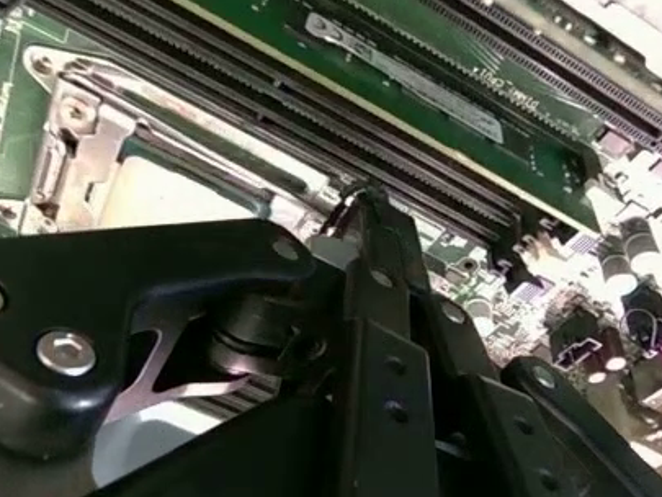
**Let me know the depth of the surface at <406, 82>.
A. 17.7 in B. 2.9 in C. 9.7 in D. 5.3 in**
D.

**How distant is the surface at <530, 98> from the surface at <380, 61>?
A. 0.8 in B. 1.6 in**
B.

**Checking: how far is the surface at <190, 179> from my camera right now?
A. 2.1 in B. 6.8 in C. 3.8 in D. 1.2 in**
B.

